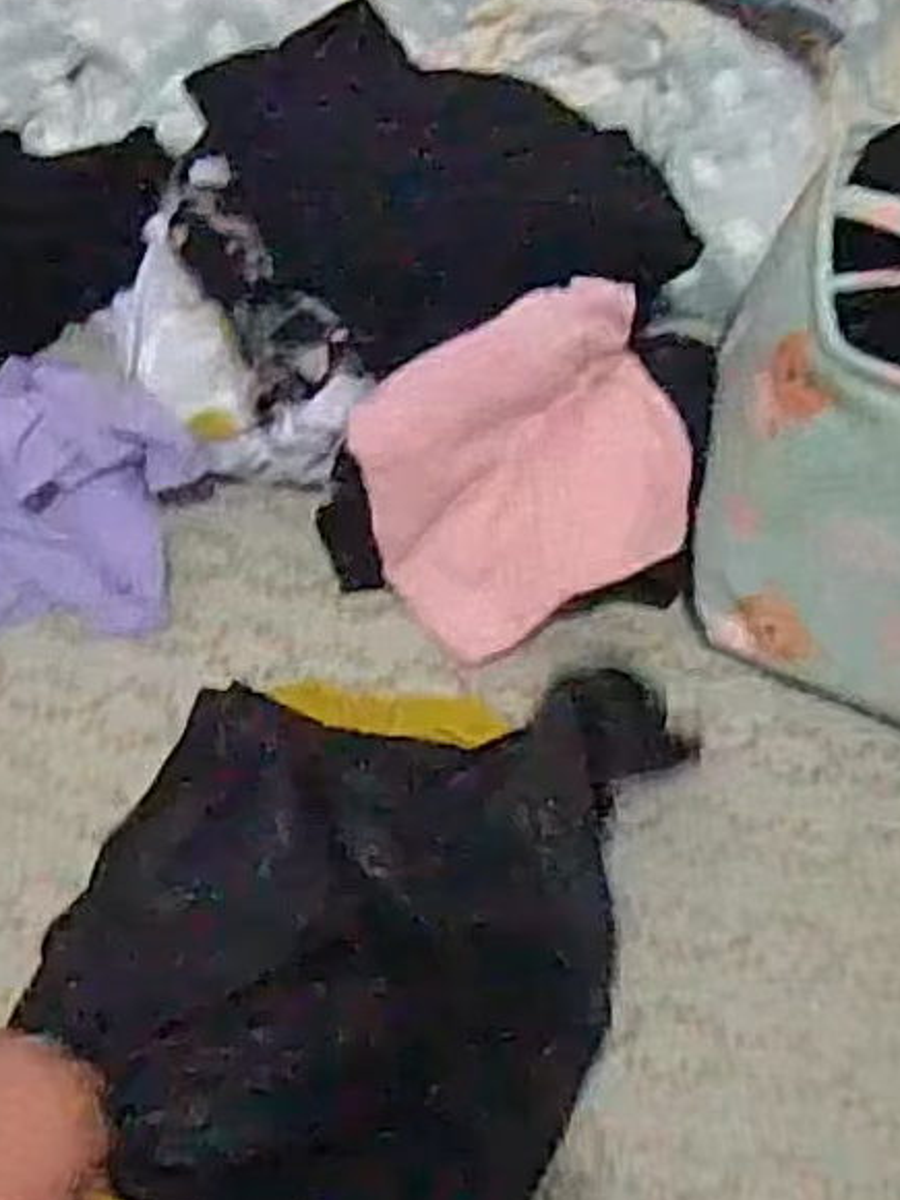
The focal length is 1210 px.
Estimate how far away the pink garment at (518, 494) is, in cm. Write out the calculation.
Edge pixels: (384, 578), (677, 411)
True span ~ 20.8 cm
Span in pixels = sqrt((677 - 384)**2 + (578 - 411)**2) = 337 px
Distance from the camera = focal length * true span / span in pixels = 1210 * 20.8 / 337 = 74.7 cm
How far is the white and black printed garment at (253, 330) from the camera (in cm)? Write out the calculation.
Edge pixels: (146, 223), (329, 481)
True span ~ 20.5 cm
Span in pixels = sqrt((329 - 146)**2 + (481 - 223)**2) = 316 px
Distance from the camera = focal length * true span / span in pixels = 1210 * 20.5 / 316 = 78.5 cm
